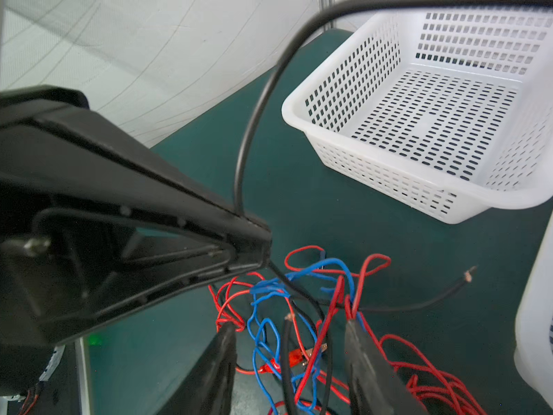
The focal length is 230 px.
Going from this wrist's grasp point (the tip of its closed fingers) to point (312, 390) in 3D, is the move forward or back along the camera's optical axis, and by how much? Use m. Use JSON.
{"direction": "forward", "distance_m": 0.121}

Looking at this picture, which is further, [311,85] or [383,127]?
[383,127]

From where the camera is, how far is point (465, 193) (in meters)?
0.17

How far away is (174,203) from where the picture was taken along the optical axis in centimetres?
7.4

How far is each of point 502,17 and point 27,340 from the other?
552mm

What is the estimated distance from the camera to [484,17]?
1.057ft

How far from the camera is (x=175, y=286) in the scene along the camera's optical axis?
0.09 m

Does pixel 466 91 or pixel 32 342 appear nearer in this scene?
pixel 32 342

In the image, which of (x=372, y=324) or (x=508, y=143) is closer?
(x=372, y=324)

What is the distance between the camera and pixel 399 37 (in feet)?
1.28

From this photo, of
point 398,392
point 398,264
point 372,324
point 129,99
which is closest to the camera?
point 398,392

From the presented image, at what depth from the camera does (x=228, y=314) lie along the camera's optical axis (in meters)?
0.28

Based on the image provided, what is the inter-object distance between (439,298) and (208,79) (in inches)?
22.40

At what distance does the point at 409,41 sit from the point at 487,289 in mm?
402

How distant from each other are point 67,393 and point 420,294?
0.40 metres

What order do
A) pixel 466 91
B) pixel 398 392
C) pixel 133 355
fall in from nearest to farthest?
pixel 398 392 → pixel 133 355 → pixel 466 91

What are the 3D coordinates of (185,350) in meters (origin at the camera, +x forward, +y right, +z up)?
(0.273, -0.102, -0.150)

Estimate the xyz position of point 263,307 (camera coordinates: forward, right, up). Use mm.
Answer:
(272, -13, -107)

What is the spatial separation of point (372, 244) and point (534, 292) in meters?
0.15

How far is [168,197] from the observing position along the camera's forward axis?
0.244 ft

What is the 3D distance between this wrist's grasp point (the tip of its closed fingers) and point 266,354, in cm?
17.9

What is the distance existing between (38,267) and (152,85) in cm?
51.3

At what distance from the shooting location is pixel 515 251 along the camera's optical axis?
0.744ft

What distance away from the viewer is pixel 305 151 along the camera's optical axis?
0.39 m

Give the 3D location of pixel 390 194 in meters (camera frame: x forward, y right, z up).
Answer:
(0.288, 0.145, 0.016)

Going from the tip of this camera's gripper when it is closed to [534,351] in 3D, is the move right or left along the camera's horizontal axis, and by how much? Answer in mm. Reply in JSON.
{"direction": "right", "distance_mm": 130}

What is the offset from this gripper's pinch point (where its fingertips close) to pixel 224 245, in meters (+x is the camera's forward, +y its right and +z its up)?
(-0.012, -0.022, 0.035)
